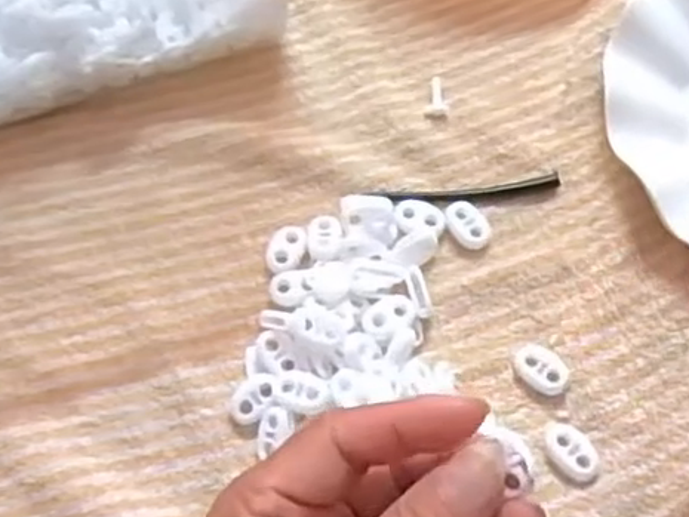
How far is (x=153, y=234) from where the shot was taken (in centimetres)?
39.6

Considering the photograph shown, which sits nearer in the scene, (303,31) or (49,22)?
(49,22)

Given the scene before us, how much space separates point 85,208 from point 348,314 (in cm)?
13.1

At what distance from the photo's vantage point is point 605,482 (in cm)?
34.4

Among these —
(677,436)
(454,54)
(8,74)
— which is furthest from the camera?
(454,54)

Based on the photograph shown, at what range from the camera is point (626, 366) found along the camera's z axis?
1.201 feet

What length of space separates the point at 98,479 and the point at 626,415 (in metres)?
0.205

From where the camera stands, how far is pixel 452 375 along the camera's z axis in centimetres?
36.1

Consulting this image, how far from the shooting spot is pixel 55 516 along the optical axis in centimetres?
34.3

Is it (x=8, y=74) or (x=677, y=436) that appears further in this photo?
(x=8, y=74)

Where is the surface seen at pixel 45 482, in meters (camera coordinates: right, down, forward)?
(-0.113, 0.085, 0.346)

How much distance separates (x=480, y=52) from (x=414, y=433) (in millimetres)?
239

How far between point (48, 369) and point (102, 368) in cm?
2.2

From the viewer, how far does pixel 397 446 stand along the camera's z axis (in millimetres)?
255

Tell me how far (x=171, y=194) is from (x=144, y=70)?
0.058 m

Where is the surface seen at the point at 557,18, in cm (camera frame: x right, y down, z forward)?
(10.4, -11.7, 44.1)

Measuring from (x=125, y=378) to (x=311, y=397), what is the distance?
79mm

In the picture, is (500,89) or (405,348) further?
(500,89)

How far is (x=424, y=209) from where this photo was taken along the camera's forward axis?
39.2cm

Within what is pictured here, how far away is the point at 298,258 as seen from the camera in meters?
0.383

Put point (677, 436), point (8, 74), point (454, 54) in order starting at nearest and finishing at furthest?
point (677, 436), point (8, 74), point (454, 54)

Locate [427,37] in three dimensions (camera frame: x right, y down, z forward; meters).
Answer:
(0.041, -0.108, 0.441)

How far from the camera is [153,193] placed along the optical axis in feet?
1.331
